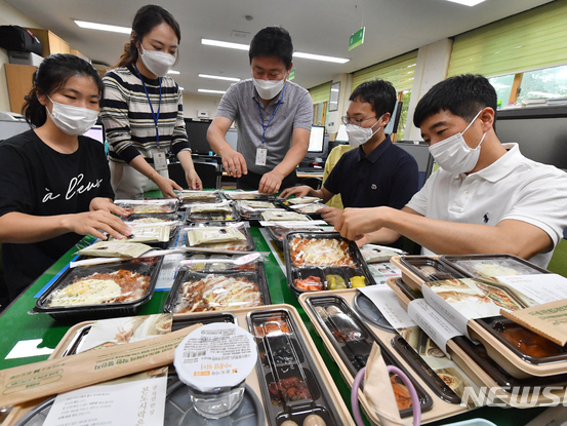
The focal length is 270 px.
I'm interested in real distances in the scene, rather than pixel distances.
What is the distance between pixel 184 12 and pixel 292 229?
223 inches

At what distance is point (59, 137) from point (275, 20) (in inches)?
202

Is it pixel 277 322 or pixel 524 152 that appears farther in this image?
pixel 524 152

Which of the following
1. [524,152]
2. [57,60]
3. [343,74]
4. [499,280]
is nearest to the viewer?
[499,280]

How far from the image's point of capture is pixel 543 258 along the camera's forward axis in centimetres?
106

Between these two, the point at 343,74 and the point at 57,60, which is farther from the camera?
the point at 343,74

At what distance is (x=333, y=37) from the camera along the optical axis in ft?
18.8

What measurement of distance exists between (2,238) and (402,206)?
1949 mm

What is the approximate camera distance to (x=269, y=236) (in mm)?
1284

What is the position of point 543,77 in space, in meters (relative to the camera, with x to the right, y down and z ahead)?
(3.90, -2.03, 4.04)

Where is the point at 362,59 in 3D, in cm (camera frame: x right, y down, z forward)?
(204, -396, 700)

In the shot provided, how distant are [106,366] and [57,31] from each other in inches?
363

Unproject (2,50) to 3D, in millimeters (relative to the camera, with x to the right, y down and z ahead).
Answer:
(-5199, -2998, 5099)

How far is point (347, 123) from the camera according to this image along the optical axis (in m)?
2.01

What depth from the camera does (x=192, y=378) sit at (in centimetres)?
36

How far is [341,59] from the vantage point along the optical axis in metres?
7.14

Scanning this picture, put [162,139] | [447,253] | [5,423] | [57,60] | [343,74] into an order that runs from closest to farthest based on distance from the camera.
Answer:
[5,423], [447,253], [57,60], [162,139], [343,74]

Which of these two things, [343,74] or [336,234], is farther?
[343,74]

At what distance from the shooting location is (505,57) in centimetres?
444

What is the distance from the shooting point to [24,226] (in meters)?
0.97

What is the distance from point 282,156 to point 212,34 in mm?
5416

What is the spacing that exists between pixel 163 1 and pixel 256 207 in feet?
16.4

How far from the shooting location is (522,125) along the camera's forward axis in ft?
9.09
